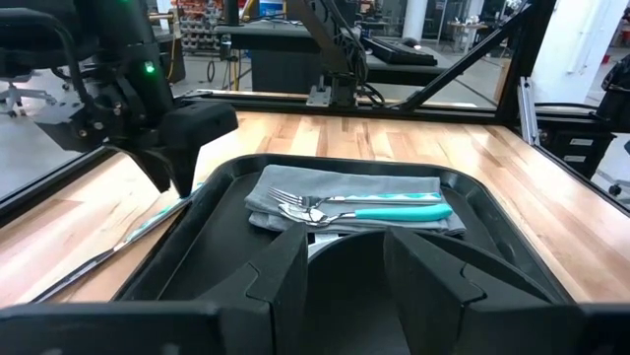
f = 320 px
### my fingertips and the spoon located at 374,213, less than 10 cm apart?
no

